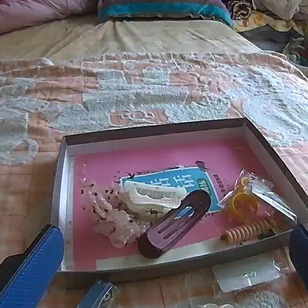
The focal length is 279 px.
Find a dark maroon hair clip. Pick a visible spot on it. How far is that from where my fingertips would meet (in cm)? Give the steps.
Where the fingertips would meet: at (174, 225), depth ~ 13.1 cm
Dark maroon hair clip: at (175, 226), depth ~ 30.7 cm
Forward = object depth - fingertip depth = 30.7 - 13.1 = 17.6 cm
Right of the fingertips ~ 0.2 cm
Down from the fingertips ~ 4.8 cm
Total distance = sqrt(forward**2 + right**2 + down**2) = sqrt(17.6**2 + 0.2**2 + 4.8**2) = 18.2 cm
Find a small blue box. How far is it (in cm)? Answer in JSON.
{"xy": [96, 302], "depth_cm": 21.7}
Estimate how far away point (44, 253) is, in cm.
9.0
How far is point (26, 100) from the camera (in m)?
0.53
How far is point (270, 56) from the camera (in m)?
0.78
